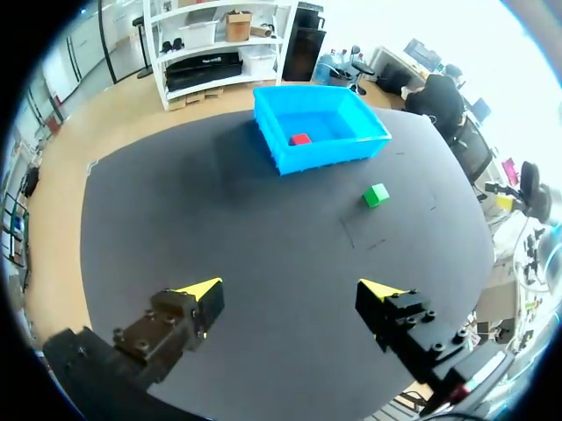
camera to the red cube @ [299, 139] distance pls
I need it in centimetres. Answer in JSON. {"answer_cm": 29.1}
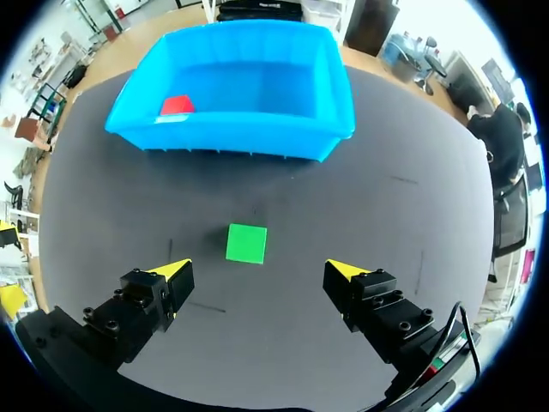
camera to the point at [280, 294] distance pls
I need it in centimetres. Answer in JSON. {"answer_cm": 15.9}
